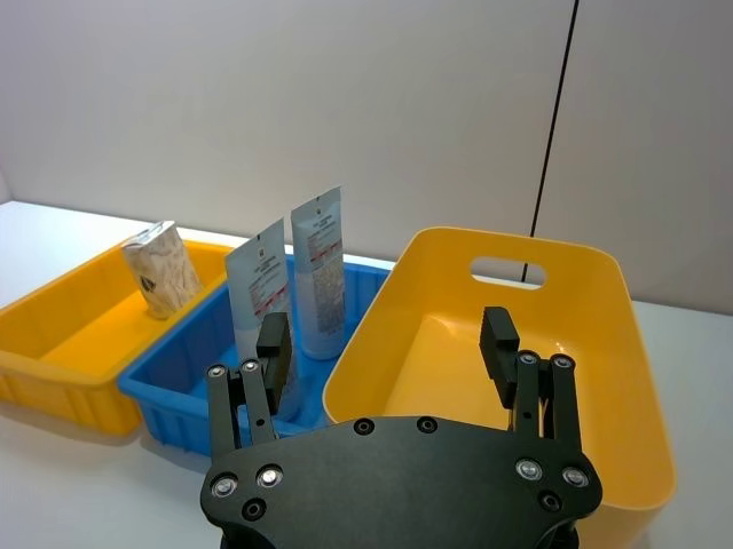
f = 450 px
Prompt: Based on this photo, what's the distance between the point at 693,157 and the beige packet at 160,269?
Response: About 59.9cm, straight-line.

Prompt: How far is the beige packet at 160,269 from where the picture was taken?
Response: Roughly 47.3cm from the viewpoint.

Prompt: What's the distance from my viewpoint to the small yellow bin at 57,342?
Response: About 49.0cm from the camera.

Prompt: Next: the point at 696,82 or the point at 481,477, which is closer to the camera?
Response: The point at 481,477 is closest.

